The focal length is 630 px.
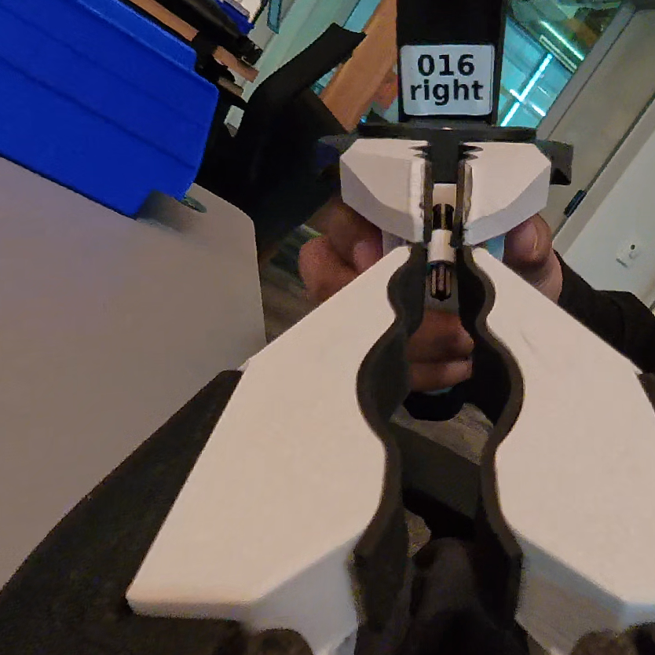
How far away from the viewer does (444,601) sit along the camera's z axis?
0.899 feet

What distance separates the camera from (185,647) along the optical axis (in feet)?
0.21

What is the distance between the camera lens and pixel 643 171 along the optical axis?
9.237 ft

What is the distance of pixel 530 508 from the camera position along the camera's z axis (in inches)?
2.80

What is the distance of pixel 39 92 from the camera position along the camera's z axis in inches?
15.46

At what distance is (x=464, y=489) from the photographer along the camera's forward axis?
0.47 m

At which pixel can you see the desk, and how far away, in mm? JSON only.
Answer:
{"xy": [24, 332], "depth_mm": 266}

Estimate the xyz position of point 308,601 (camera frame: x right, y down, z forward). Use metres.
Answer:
(-0.001, 0.028, 0.068)

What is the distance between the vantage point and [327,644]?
7.3 cm

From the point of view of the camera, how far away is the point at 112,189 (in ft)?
1.41
